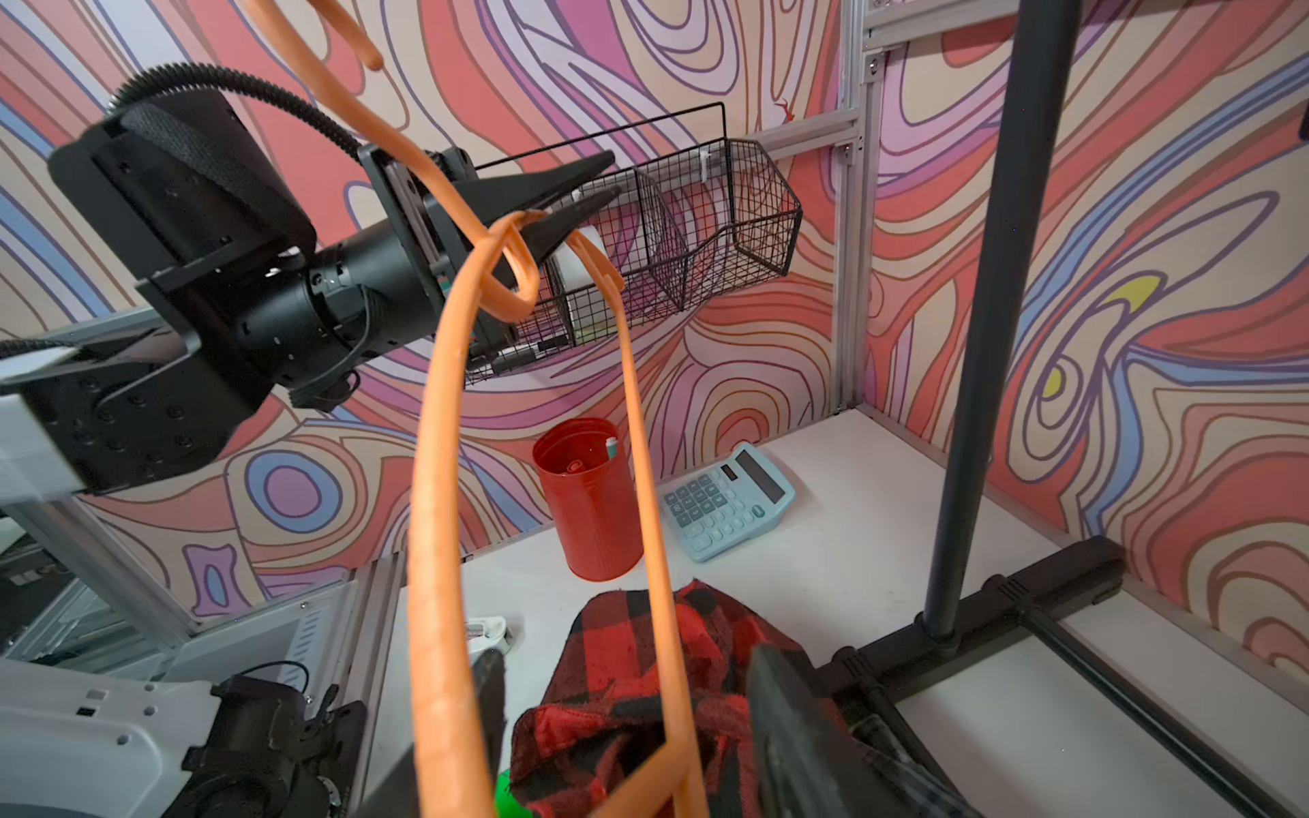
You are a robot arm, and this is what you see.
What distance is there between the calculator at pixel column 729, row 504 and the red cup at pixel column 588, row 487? 19.8 centimetres
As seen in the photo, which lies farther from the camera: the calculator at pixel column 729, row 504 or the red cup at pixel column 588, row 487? The calculator
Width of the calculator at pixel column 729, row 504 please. 14.6 centimetres
